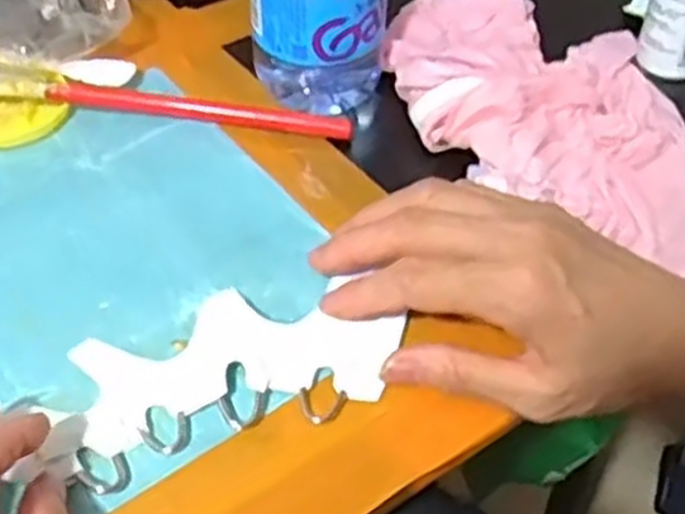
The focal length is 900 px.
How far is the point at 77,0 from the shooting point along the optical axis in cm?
51.1

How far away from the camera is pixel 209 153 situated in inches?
18.28

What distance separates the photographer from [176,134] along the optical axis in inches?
18.66

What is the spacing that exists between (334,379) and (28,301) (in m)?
0.14

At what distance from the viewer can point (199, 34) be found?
541mm

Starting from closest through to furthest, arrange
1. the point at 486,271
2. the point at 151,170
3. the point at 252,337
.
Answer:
the point at 486,271, the point at 252,337, the point at 151,170

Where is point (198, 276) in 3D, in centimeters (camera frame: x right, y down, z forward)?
(-6.5, 0.9, 40.5)

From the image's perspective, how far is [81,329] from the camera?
385mm

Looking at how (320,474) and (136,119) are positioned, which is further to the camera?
(136,119)

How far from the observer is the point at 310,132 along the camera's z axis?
476 millimetres

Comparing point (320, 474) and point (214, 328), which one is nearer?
point (320, 474)

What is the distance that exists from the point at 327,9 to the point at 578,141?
14.0cm

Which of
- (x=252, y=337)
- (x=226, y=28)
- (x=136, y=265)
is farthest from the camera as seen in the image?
(x=226, y=28)

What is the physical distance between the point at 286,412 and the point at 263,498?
37 millimetres

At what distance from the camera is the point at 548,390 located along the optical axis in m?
0.34

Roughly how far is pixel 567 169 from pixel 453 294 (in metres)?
0.13

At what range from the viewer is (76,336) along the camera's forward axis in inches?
15.05

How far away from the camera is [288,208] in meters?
0.44

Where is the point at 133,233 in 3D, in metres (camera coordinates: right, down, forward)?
(-0.100, -0.011, 0.428)

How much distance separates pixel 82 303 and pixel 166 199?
0.243 feet

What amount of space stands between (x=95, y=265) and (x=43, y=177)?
0.225ft

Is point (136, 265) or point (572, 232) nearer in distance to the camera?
point (572, 232)

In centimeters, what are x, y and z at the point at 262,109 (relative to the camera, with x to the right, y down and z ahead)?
(-4.3, -8.0, 48.5)
